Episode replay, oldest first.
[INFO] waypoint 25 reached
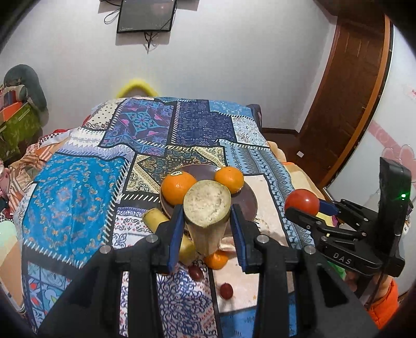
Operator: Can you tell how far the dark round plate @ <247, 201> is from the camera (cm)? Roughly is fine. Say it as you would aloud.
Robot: thirty-two centimetres
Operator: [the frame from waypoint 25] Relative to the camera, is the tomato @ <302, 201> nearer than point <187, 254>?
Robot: yep
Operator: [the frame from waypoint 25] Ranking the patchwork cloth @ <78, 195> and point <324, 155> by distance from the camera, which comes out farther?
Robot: point <324, 155>
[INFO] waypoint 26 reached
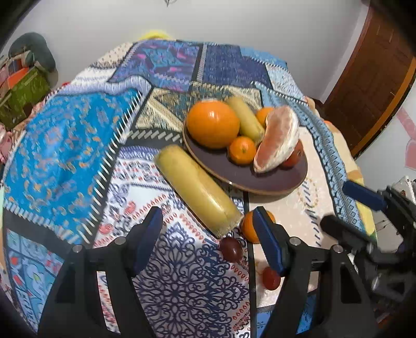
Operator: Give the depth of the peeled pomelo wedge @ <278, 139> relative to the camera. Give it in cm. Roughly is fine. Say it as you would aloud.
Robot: seventeen centimetres
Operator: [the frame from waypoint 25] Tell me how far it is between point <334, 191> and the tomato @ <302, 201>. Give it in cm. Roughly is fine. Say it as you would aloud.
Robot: one hundred thirty-five centimetres
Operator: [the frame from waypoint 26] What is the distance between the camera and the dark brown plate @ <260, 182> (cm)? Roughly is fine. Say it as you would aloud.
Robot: eighteen centimetres
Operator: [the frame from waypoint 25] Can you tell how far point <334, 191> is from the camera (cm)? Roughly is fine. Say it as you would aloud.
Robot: one hundred six centimetres
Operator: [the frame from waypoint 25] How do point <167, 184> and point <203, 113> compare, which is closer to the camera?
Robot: point <167, 184>
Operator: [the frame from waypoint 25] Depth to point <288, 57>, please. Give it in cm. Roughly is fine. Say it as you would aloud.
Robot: one hundred twenty-five centimetres
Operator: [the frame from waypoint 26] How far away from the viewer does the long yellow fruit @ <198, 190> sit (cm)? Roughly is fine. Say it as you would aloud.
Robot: fifteen centimetres
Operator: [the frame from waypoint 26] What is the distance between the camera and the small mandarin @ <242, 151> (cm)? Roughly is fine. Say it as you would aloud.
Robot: eighteen centimetres
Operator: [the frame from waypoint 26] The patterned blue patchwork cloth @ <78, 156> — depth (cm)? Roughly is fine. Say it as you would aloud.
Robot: sixteen centimetres
